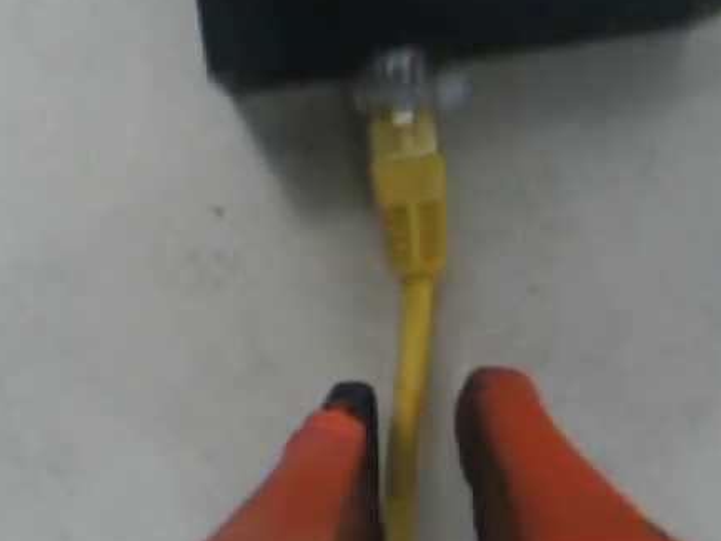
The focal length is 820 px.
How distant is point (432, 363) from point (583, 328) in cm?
2.8

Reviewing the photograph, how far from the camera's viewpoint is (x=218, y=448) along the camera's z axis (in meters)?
0.147

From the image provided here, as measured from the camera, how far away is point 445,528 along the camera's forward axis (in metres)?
0.150

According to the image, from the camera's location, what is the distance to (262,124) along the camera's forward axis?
0.142 meters

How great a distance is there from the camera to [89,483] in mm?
147

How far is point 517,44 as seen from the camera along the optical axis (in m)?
0.123

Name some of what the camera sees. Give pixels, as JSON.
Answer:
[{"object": "yellow ethernet cable", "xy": [417, 232]}]

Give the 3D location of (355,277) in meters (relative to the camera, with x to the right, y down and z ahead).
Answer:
(-0.001, 0.001, 0.145)

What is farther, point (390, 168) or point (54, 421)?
point (54, 421)

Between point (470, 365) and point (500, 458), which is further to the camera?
point (470, 365)

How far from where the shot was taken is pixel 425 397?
148 mm

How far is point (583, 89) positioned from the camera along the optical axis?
5.66 inches

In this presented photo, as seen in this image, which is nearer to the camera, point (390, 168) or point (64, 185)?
point (390, 168)

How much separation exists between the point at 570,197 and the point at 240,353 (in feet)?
0.213

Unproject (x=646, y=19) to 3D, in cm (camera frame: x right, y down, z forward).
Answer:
(4.4, -3.9, 12.3)

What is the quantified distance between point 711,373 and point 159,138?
0.354 feet

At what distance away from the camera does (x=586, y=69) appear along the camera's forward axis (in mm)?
144

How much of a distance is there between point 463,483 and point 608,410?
0.030 m
